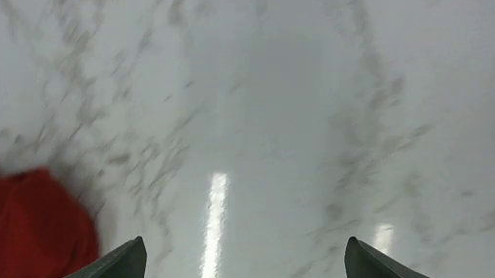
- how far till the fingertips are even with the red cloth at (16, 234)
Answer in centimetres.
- Close to 8.8cm.
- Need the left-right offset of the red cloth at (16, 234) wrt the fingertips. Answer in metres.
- Around 0.178m left.
